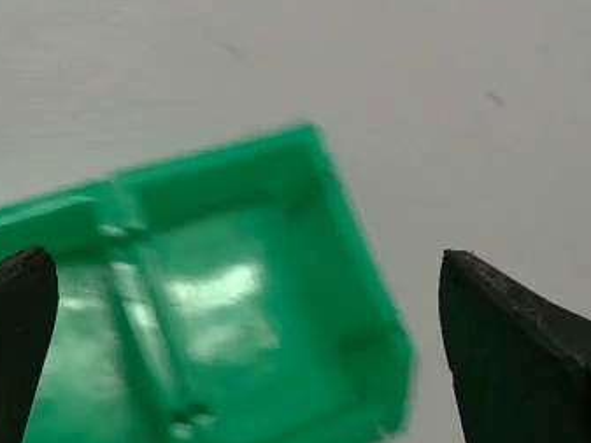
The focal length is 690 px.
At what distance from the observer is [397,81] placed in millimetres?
512

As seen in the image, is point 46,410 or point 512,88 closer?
point 46,410

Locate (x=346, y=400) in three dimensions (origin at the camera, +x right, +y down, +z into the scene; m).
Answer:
(0.031, 0.108, 0.425)

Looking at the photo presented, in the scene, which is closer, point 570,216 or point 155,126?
point 155,126

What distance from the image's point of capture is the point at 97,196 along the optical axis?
0.340 meters

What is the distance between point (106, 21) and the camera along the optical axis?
457 mm

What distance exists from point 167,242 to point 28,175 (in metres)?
0.093

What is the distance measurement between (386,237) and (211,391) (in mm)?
156

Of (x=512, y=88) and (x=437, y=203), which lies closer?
(x=437, y=203)

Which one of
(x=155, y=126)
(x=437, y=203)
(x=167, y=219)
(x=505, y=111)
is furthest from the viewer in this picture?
(x=505, y=111)

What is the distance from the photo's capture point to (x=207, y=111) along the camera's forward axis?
1.507 feet

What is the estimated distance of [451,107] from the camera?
1.704 ft

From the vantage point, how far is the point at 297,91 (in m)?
0.484

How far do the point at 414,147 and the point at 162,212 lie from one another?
197mm

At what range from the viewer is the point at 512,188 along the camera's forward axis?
51.3cm

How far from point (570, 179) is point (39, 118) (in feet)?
1.272

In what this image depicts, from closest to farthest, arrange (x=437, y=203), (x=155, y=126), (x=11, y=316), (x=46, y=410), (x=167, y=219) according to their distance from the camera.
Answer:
(x=11, y=316) → (x=46, y=410) → (x=167, y=219) → (x=155, y=126) → (x=437, y=203)

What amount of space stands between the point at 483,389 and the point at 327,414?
1.019 feet

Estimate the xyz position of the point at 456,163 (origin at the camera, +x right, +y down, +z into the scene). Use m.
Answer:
(0.117, -0.043, 0.505)

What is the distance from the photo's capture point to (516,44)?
1.830 feet

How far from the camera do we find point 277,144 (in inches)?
14.88

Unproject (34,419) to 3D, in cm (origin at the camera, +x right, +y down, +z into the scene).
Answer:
(-14.2, 10.7, 37.3)

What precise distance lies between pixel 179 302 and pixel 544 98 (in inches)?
13.09
